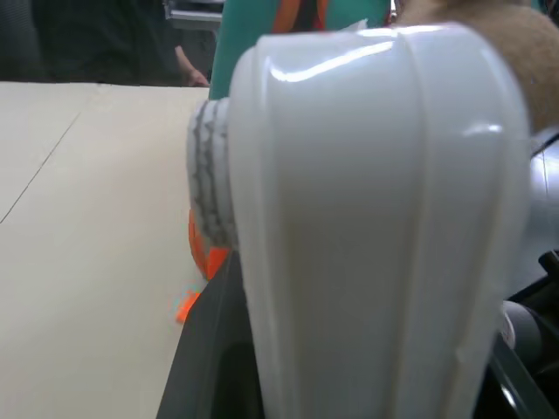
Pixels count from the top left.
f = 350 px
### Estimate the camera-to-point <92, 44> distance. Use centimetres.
~85.5 cm

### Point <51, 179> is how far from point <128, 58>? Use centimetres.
~58.5 cm

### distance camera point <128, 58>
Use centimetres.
~86.6 cm

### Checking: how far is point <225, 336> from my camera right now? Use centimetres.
~6.1 cm

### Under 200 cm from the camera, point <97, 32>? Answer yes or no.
yes

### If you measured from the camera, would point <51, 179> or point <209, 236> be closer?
point <209, 236>

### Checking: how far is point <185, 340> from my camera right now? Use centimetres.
~6.3 cm

